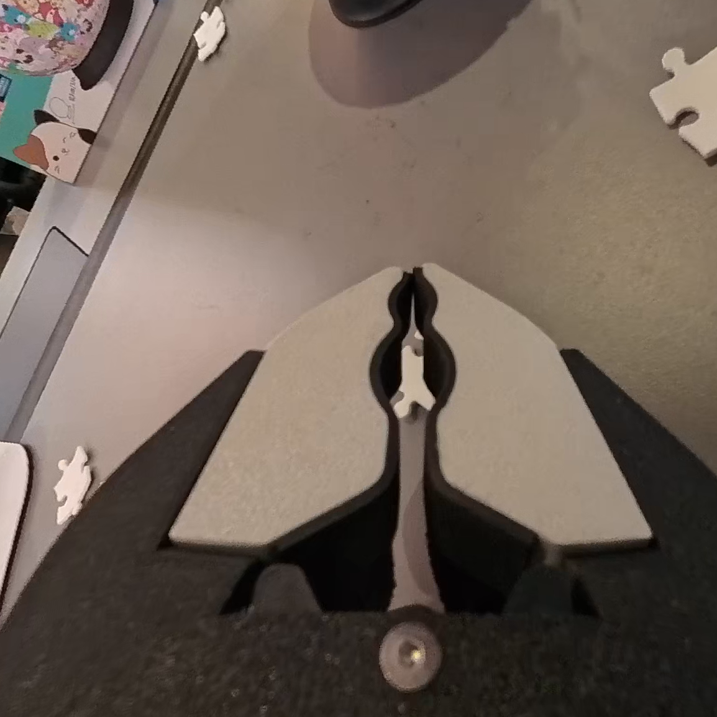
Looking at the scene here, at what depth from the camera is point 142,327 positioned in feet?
0.934

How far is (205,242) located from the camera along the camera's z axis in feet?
0.855

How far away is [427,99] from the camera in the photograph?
178 millimetres

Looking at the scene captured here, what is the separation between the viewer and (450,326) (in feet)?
0.329

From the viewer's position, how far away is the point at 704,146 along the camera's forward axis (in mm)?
109

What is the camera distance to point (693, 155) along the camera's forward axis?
11.4cm

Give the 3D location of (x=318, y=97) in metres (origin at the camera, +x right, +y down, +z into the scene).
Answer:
(-0.017, -0.123, 0.224)

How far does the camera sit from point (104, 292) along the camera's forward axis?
1.071 ft

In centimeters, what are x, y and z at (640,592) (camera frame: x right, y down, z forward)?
(3.3, 2.7, 5.7)

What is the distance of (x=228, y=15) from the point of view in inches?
11.83

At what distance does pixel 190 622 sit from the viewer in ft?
0.201

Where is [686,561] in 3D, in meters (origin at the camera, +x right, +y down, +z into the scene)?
(0.040, 0.024, 0.059)
